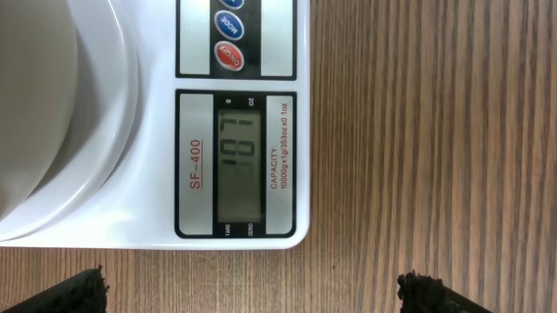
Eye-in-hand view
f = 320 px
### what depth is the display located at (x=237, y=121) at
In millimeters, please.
147 millimeters

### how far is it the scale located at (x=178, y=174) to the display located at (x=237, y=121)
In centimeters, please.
3.6 centimeters

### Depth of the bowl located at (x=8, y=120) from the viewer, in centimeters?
7.3 centimeters

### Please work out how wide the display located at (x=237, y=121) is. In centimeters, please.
1.9 centimeters

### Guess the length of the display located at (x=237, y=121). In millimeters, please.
51 millimeters

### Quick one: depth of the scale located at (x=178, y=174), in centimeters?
14.6 centimeters

